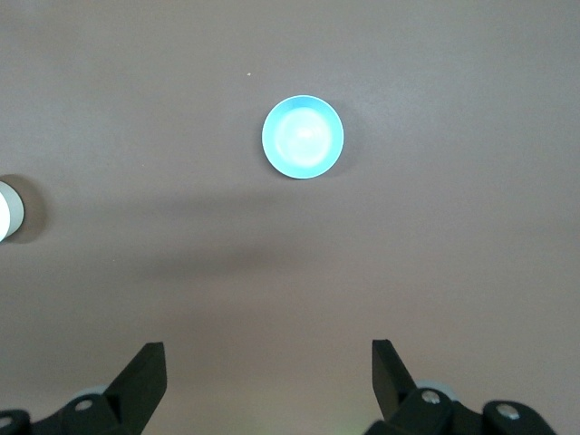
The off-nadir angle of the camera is 11°.
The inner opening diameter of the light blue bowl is 11 cm.
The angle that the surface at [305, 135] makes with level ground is 1°.
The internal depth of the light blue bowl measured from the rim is 2 cm.
